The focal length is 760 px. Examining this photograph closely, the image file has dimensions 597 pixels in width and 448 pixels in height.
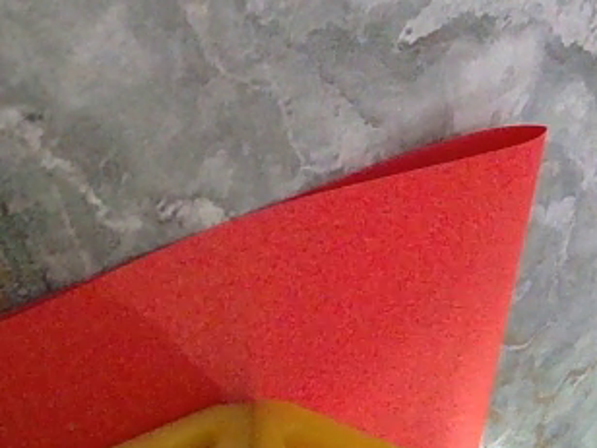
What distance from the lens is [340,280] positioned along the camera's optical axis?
0.317ft

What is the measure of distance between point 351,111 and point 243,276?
2.4 cm

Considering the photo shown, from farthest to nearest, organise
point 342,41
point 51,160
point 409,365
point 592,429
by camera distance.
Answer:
point 592,429 > point 409,365 > point 342,41 > point 51,160

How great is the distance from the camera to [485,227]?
11.7cm

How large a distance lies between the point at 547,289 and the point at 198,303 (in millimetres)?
96

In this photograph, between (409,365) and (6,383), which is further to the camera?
(409,365)

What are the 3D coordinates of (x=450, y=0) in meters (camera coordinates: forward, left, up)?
(0.098, -0.020, 0.029)

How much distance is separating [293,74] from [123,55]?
0.022 m

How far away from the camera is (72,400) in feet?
0.236

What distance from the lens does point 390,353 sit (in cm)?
11.0

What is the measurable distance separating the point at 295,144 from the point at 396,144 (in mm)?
20

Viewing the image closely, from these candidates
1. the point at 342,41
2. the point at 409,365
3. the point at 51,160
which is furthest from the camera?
the point at 409,365

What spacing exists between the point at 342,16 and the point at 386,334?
46mm

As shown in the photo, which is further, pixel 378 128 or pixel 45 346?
pixel 378 128

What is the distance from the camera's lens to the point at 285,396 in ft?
0.315

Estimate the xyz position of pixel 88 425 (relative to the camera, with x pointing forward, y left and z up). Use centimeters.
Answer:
(7.4, 2.1, -2.0)

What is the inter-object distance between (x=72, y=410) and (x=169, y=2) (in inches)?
1.54

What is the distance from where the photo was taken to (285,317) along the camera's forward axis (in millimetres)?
91

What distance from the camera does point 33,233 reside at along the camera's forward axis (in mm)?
64

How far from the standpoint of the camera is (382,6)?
8.8cm

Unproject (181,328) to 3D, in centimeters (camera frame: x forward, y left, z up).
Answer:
(8.0, 1.2, -1.1)

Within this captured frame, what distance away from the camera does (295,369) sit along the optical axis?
3.76 inches
